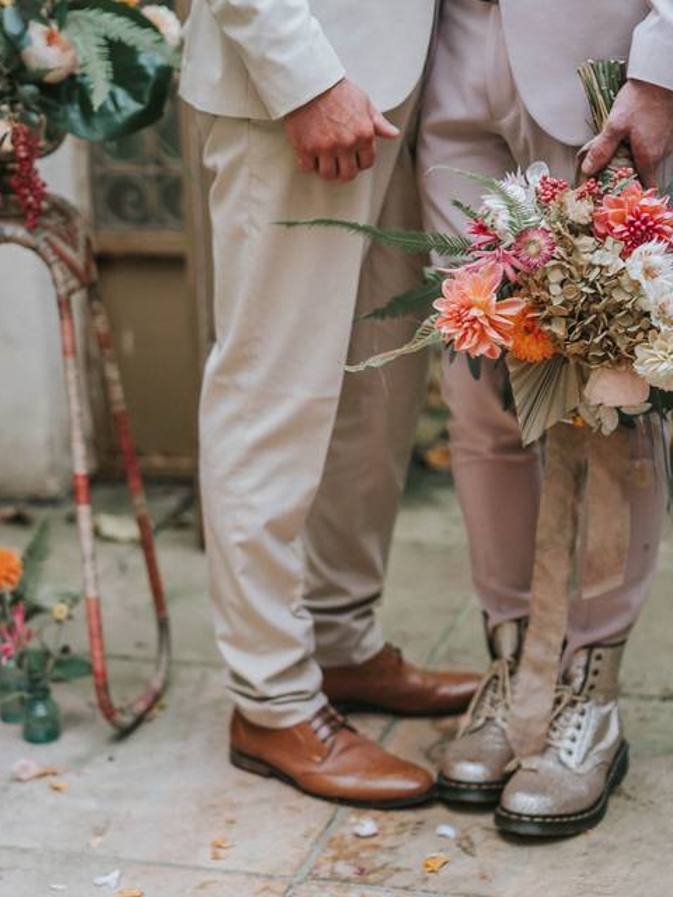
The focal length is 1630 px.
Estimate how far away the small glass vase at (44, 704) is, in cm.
275.6
